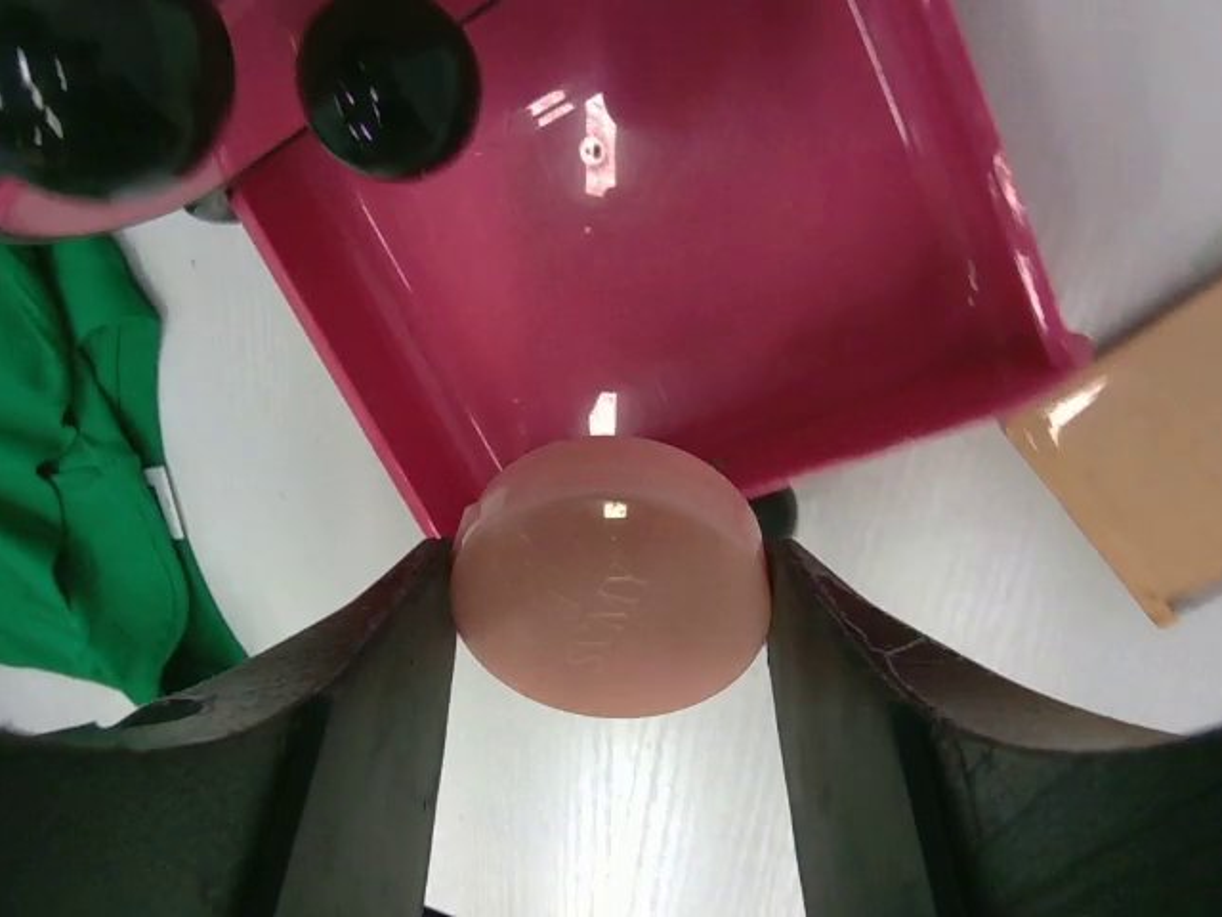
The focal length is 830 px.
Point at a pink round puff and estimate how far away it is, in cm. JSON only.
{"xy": [611, 574], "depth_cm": 13.4}
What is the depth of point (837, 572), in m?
0.240
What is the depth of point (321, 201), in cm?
23.3
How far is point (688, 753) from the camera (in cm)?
28.1
